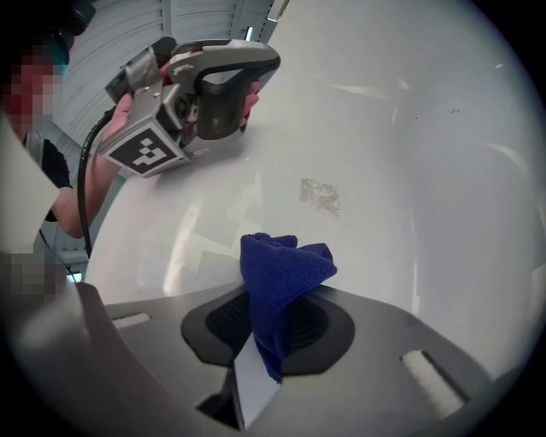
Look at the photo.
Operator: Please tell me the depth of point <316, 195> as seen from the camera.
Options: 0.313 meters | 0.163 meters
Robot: 0.163 meters
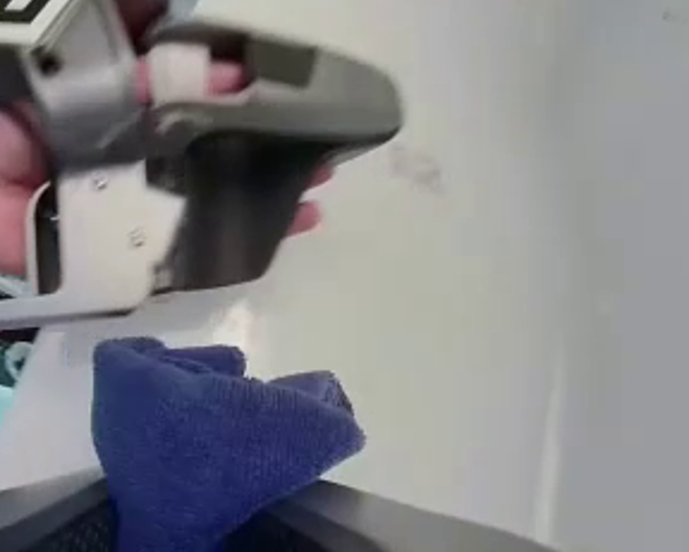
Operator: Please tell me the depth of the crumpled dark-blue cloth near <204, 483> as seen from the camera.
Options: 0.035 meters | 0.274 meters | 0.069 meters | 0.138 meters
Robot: 0.069 meters
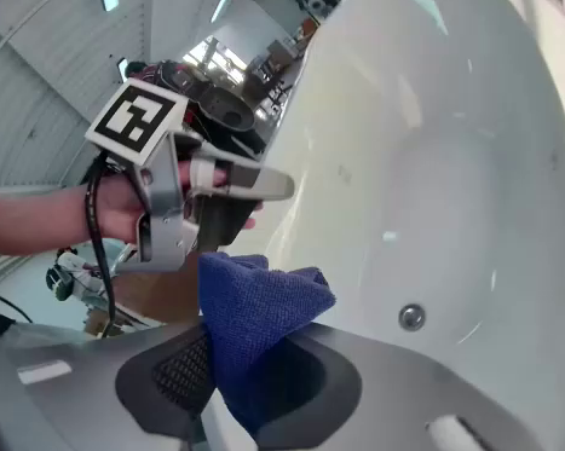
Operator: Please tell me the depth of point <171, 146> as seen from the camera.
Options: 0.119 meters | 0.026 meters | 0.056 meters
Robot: 0.119 meters
